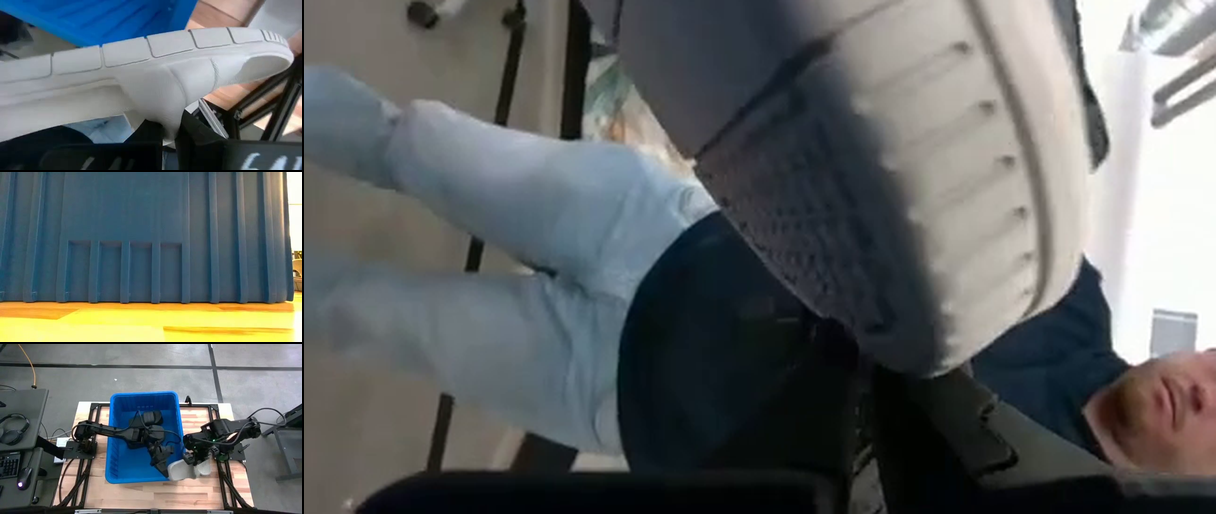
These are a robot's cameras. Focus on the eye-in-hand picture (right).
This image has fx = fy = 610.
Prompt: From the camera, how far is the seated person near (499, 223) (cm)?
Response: 83.5

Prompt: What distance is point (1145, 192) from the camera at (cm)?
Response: 305.9

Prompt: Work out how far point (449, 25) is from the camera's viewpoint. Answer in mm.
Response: 1674

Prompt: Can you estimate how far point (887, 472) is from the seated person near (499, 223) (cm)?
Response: 83.2

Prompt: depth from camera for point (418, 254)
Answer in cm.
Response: 156.4

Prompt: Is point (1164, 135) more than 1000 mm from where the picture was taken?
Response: Yes

